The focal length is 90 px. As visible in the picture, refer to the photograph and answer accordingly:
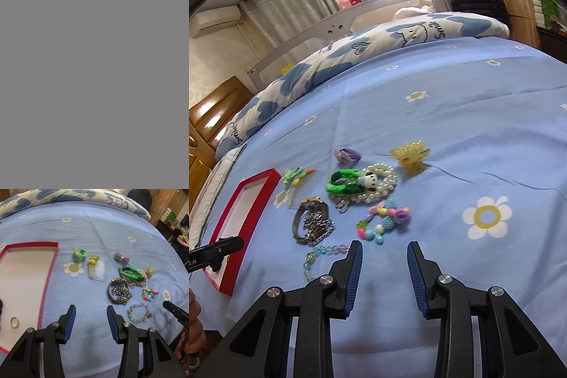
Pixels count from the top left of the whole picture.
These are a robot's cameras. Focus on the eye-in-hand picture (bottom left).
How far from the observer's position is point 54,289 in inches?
7.06

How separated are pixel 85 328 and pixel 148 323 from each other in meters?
0.16

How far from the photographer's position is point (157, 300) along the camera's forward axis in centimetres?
23.1

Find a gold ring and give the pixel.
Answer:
[14, 322]

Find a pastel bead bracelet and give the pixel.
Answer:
(139, 312)

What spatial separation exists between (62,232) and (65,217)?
15.1cm

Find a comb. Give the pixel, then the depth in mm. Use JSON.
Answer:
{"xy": [97, 270], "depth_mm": 226}

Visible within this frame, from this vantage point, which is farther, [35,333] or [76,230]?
[76,230]

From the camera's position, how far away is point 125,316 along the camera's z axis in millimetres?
184

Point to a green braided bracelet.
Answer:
(131, 274)

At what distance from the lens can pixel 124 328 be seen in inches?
2.89

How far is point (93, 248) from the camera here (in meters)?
0.27

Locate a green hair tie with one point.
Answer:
(80,255)

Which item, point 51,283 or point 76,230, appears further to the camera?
point 76,230

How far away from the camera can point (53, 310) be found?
157mm

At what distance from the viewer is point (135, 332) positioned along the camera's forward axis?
0.07 m

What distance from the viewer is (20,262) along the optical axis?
186 mm

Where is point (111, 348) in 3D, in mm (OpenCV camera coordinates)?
(36, 129, 141)

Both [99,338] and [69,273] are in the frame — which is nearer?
[99,338]

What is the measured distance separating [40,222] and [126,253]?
411 mm

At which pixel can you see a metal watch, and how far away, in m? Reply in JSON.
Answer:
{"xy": [118, 290], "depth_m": 0.213}

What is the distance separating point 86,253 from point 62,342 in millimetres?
223

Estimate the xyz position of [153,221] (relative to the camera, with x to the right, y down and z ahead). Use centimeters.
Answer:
(140.2, -144.6, 135.7)
